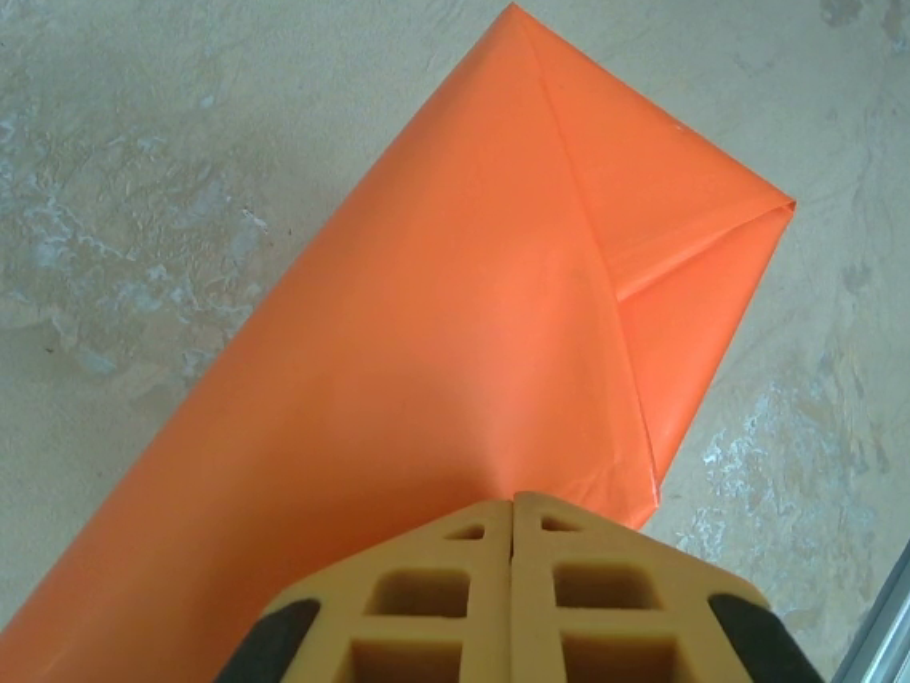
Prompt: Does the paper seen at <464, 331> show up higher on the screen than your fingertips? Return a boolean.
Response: True

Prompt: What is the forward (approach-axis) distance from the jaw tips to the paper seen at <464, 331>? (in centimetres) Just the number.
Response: 1.3

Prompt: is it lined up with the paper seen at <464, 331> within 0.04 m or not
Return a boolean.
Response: True

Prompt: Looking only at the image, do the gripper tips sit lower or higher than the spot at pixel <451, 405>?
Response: Lower

